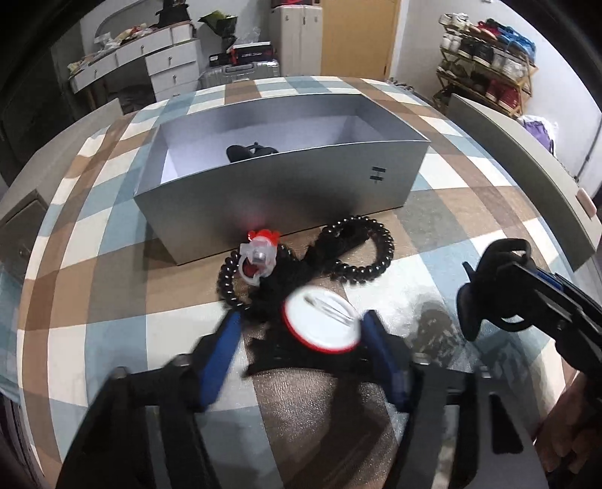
Locate the open grey box and estimate the distance from the camera (inches). 286,188, 4.9in
Please determine whether the point at 177,123 is closer to the camera than the point at 219,81. Yes
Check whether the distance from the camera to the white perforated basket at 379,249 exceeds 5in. I don't see the white perforated basket anywhere in the frame.
From the viewpoint of this shot, is the black beaded coils at 358,248 under 3.8in away? No
